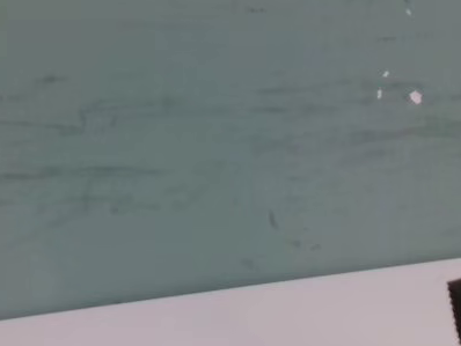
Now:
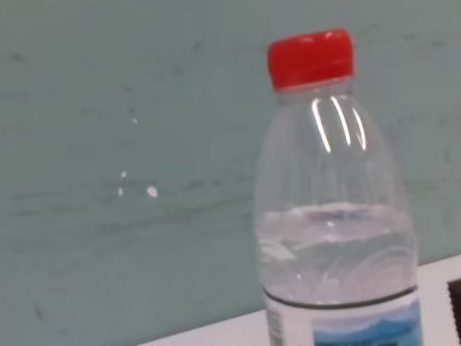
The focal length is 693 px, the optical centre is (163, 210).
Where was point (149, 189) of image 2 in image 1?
[413, 94]
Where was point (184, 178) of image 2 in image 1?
[456, 85]
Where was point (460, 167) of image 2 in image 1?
out of view
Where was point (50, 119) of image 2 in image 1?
[312, 4]
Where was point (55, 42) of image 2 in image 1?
out of view
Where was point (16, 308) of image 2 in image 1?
[249, 212]
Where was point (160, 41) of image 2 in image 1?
out of view
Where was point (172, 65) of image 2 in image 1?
out of view
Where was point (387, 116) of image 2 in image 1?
out of view
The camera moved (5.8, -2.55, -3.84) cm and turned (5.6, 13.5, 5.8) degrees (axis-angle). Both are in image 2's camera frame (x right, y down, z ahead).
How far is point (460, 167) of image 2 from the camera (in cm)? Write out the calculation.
In image 1: out of view, so can't triangulate
Estimated depth ≈ 66.4 cm
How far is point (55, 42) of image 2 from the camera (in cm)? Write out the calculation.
In image 1: out of view, so can't triangulate
Estimated depth ≈ 50.3 cm
